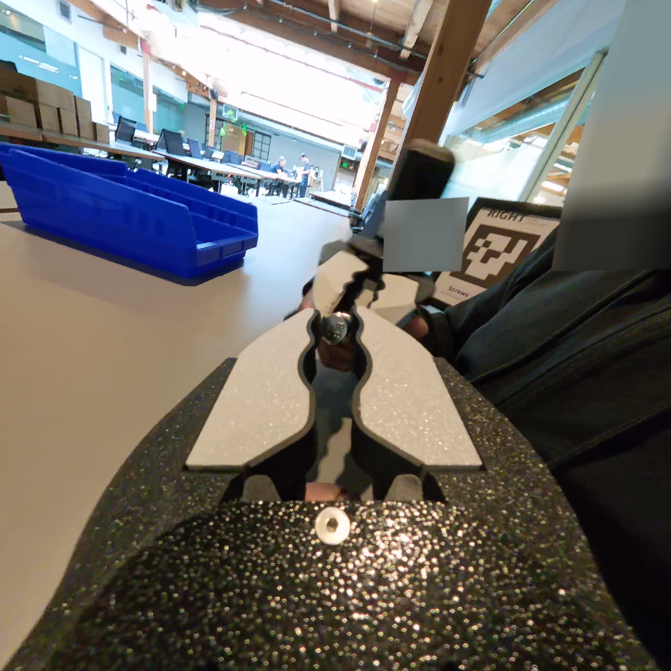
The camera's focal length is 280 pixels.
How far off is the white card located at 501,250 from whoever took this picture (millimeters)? 682
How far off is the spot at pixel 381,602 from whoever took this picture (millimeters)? 42
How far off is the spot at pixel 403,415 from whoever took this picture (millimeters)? 76
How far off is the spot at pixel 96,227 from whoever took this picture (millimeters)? 396
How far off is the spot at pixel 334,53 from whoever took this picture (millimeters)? 4780
